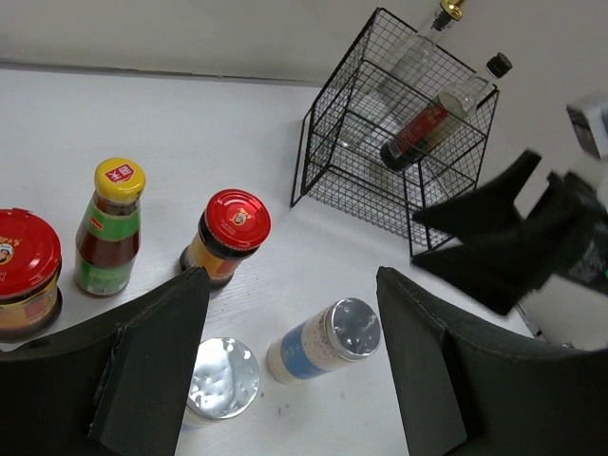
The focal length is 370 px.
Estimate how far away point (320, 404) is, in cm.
44.5
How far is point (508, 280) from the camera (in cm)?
27.1
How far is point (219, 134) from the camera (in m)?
0.59
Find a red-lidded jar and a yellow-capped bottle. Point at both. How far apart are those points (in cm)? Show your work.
Red-lidded jar: at (235, 218), depth ~ 35.6 cm
Yellow-capped bottle: at (108, 232), depth ~ 29.2 cm
Offset in the image plane ~ 8.9 cm
Depth offset = 35.6 - 29.2 = 6.4 cm
Straight-line distance = sqrt(offset in the image plane**2 + depth offset**2) = sqrt(8.9**2 + 6.4**2) = 11.0 cm
